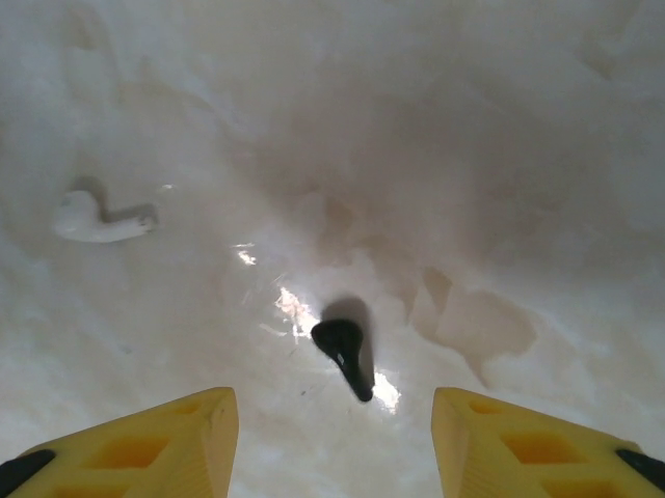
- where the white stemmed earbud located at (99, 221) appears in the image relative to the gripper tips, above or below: above
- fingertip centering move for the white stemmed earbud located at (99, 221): 3.2 inches to the left, 0.8 inches up
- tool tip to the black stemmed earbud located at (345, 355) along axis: 1.2 inches
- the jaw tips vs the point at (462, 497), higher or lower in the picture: higher
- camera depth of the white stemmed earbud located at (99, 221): 5.5 inches
